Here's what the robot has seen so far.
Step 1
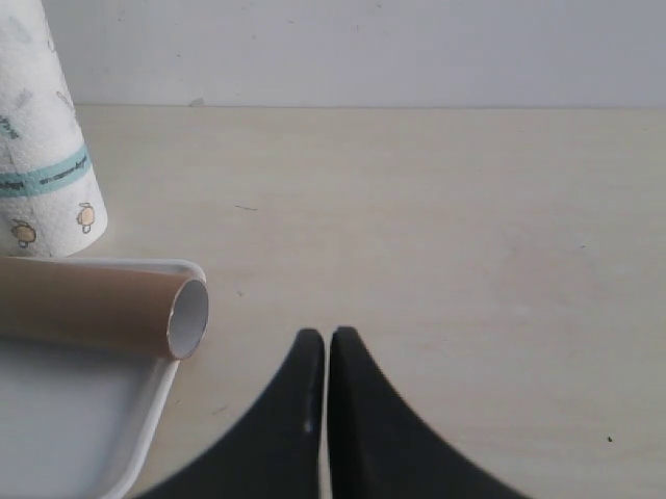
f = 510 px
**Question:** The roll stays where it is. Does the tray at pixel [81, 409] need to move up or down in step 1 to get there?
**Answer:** up

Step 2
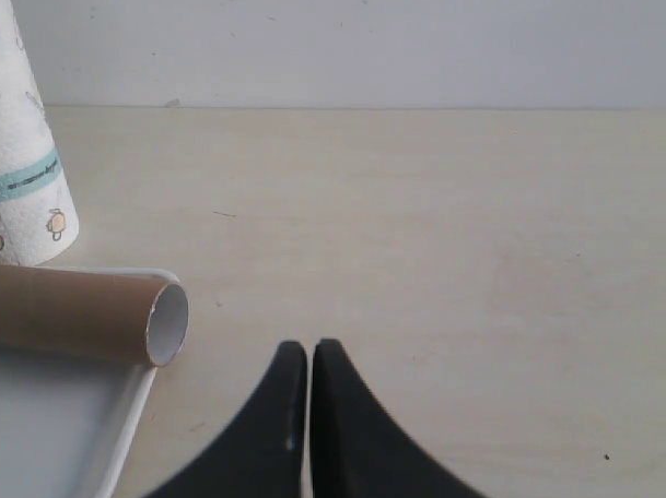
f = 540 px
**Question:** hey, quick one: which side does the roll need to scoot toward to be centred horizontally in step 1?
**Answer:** right

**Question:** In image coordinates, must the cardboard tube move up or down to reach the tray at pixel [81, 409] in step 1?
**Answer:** down

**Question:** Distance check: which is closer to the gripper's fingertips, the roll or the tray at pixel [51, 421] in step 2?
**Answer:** the tray

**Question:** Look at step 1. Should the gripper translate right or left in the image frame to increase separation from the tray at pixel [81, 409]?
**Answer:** right

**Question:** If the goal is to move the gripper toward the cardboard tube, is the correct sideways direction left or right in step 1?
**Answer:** left

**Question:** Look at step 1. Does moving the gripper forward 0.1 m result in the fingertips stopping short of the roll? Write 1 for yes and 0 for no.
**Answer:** 1

